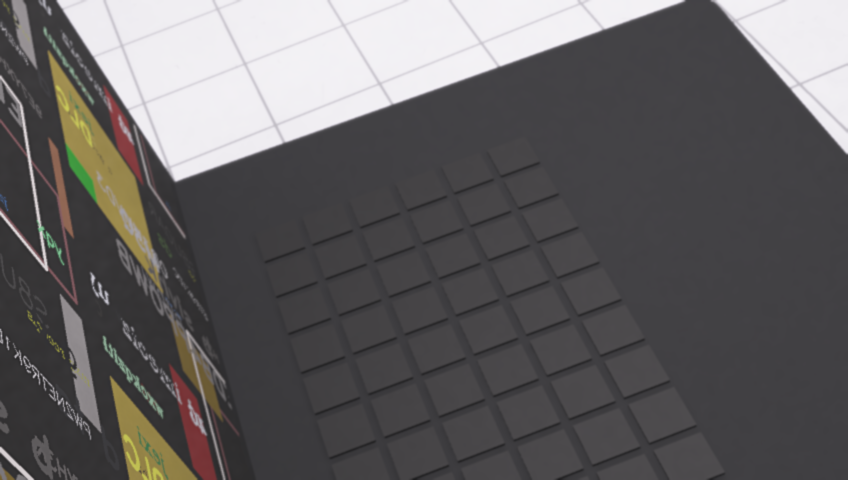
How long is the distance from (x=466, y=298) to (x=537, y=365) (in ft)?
0.129

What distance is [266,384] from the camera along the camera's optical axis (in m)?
0.449

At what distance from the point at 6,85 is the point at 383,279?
0.560 feet

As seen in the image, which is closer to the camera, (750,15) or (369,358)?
(369,358)

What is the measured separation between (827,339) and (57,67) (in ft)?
0.852

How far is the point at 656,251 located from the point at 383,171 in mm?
115

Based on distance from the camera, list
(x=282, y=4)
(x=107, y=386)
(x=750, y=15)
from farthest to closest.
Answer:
1. (x=282, y=4)
2. (x=750, y=15)
3. (x=107, y=386)

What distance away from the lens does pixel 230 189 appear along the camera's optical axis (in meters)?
0.520

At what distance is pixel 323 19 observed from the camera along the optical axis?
0.606 metres

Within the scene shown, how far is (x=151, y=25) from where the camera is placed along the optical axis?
62.8 cm

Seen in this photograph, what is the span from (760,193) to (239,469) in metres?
0.208

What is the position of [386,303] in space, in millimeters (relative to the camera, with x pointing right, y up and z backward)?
(-13, -23, -464)

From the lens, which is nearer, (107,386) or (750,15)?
(107,386)

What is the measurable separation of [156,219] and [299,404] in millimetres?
82

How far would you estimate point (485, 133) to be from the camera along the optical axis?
0.515 m

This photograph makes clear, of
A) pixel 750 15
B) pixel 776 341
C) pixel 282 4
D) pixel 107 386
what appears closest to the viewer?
pixel 107 386

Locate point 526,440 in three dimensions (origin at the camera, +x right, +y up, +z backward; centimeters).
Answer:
(3.3, -6.4, -41.4)

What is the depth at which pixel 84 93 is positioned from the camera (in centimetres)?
43.2

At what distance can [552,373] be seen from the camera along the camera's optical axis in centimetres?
42.9

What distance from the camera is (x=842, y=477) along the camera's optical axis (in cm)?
38.6

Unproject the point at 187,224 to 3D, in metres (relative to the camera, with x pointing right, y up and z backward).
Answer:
(-0.093, 0.006, -0.511)

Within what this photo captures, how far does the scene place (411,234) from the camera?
48.5cm
